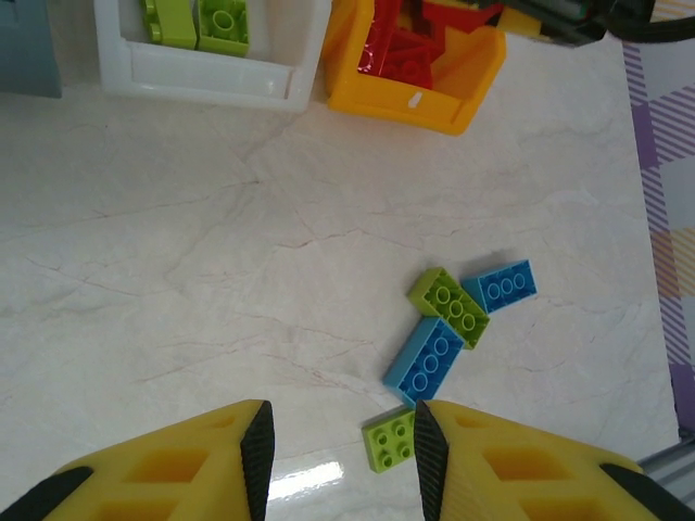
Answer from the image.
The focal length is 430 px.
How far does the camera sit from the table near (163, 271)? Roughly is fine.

The table near (163, 271) has a depth from the camera of 0.26 m.

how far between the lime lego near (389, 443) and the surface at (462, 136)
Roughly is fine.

The real-world distance between the lime lego near (389, 443) and the surface at (462, 136) is approximately 0.27 m.

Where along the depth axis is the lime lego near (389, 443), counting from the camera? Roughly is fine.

The distance from the camera to the lime lego near (389, 443) is 0.30 m.

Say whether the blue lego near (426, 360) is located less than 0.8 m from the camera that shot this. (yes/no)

yes

